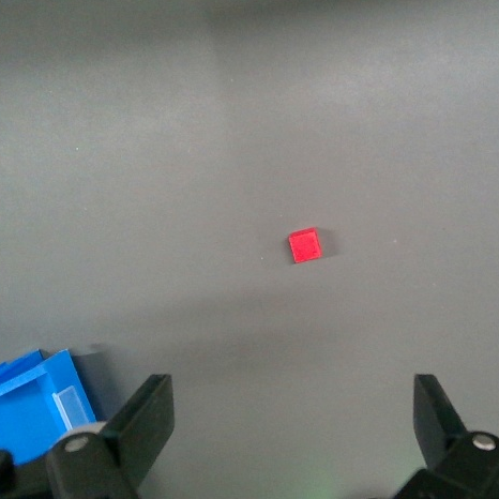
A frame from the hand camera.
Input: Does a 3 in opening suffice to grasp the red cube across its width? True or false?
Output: true
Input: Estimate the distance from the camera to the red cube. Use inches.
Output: about 23 in
